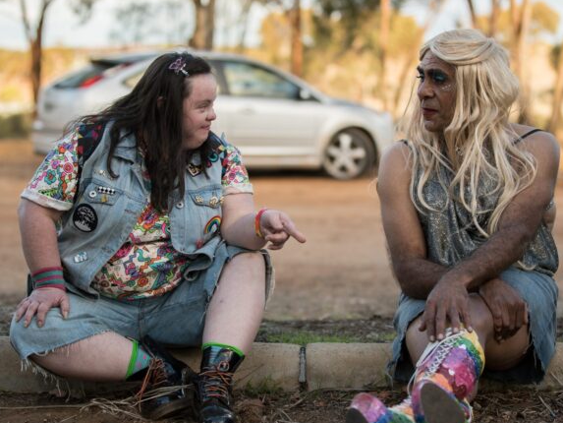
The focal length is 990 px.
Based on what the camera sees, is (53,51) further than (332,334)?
Yes

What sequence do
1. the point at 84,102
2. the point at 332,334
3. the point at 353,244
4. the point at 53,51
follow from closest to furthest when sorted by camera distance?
the point at 332,334
the point at 353,244
the point at 84,102
the point at 53,51

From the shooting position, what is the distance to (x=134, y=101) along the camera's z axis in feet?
11.8

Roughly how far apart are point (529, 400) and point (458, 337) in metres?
0.68

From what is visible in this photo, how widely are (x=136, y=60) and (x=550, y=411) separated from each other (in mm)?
9339

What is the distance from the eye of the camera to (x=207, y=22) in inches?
650

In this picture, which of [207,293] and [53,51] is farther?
[53,51]

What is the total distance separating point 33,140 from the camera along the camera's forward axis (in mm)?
12178

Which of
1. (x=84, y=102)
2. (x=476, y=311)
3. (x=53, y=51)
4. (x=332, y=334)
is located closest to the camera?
(x=476, y=311)

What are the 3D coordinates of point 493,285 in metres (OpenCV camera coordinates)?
(0.69, 0.24, 3.20)

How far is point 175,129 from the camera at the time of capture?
11.5 feet

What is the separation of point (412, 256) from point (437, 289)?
31 cm

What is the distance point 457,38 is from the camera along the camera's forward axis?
3.42 m

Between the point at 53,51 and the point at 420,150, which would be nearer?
the point at 420,150

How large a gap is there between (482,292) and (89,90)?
8.86m

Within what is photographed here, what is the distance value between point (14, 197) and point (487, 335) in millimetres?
8950

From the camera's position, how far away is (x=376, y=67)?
37.8 m

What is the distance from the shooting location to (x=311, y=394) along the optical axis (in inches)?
144

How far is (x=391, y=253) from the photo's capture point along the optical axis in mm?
3447

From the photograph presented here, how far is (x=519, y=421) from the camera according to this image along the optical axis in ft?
10.9

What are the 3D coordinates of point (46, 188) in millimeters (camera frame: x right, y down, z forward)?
(-797, -78, 3383)

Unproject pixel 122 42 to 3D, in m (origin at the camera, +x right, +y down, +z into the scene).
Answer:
(-4.76, -5.04, 29.74)

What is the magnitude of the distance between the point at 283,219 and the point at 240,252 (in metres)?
0.26
